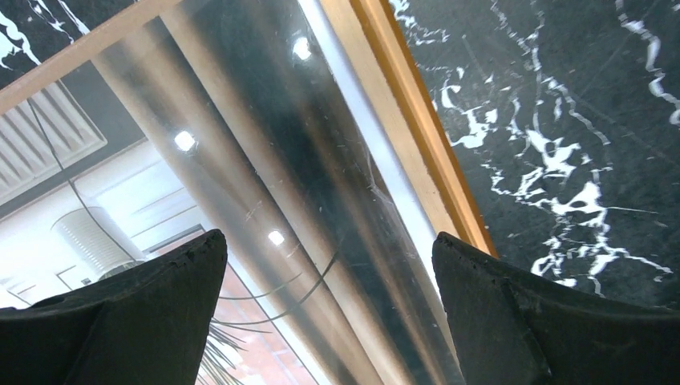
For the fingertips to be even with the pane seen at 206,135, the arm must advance 2.7 inches.
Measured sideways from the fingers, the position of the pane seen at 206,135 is 2.7 inches to the left.
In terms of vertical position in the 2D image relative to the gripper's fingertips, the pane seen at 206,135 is further up.
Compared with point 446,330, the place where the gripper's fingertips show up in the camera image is higher.
